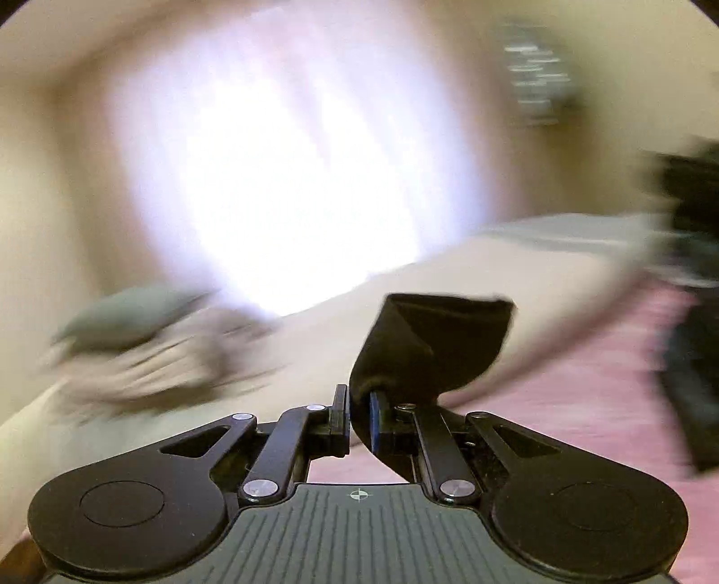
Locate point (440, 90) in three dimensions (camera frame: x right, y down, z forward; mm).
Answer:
(421, -1043, 1290)

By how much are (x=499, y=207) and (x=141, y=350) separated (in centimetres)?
158.0

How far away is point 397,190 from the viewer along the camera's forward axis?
1.42 meters

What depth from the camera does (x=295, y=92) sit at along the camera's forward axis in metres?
1.26

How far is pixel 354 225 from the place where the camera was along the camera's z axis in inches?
57.36

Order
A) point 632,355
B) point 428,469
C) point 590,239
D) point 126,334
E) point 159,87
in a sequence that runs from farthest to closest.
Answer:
1. point 159,87
2. point 126,334
3. point 590,239
4. point 632,355
5. point 428,469

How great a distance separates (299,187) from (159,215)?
2.092 ft

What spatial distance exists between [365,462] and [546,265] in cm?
53.0

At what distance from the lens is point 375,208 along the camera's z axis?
4.724 ft

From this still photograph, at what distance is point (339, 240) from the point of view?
1.47m

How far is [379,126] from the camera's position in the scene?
1.33 meters

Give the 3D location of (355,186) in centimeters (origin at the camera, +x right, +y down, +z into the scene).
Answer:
(1.7, -55.1, 140.8)

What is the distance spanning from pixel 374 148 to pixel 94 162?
1.38m

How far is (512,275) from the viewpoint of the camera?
65.0 centimetres

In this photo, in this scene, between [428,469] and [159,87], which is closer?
[428,469]

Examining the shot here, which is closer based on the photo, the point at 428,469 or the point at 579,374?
the point at 428,469

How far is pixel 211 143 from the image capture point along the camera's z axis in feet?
3.90

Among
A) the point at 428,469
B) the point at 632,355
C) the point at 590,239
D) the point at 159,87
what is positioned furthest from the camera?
the point at 159,87

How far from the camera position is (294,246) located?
146.7 cm

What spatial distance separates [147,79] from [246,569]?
5.802ft

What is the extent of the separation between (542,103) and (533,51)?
1.049ft

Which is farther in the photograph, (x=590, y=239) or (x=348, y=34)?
(x=348, y=34)

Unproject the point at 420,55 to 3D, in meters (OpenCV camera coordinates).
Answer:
(0.334, -1.225, 1.231)
